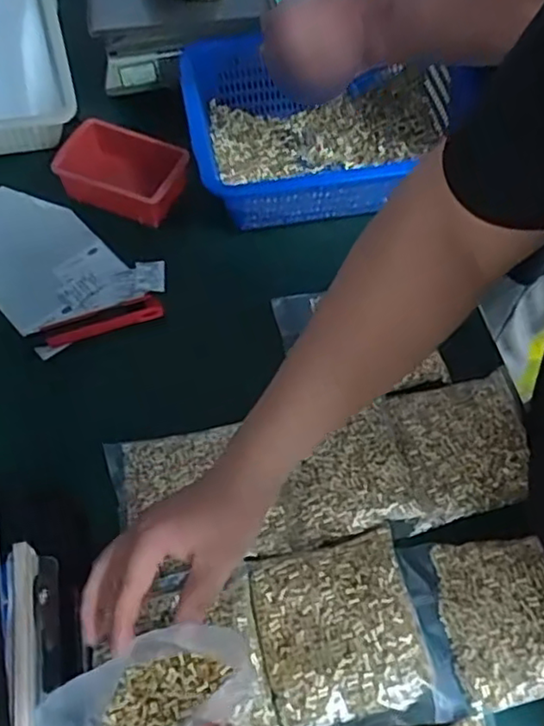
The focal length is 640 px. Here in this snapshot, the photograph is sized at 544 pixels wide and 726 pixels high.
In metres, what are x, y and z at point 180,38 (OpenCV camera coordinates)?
(-0.115, -0.403, 0.827)

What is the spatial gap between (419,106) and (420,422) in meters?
0.446

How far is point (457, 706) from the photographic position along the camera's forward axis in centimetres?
52.8

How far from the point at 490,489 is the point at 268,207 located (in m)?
0.396

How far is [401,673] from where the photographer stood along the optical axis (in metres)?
0.533

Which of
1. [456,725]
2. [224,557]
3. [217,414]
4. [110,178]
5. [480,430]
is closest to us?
[224,557]

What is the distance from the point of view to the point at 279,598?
55.7 cm

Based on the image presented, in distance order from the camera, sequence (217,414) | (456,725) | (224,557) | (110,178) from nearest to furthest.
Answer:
1. (224,557)
2. (456,725)
3. (110,178)
4. (217,414)

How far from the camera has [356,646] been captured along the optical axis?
0.537 meters

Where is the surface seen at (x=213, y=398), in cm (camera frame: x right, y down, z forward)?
(-7.9, 5.1, 85.0)

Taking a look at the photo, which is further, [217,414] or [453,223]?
[217,414]

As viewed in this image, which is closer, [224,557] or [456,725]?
[224,557]

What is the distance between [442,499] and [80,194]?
0.555 metres

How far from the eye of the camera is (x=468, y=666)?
1.777 feet

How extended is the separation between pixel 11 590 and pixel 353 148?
671mm

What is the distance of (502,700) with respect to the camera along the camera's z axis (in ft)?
1.727

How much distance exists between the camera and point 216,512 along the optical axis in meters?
0.421

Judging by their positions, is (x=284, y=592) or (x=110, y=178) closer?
(x=284, y=592)

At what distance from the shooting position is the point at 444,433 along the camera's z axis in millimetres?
641

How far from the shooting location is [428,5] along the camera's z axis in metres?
0.561

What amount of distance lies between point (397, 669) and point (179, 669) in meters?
0.197

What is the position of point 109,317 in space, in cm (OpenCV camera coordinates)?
(-18.2, -4.8, 71.6)

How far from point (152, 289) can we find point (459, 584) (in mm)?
461
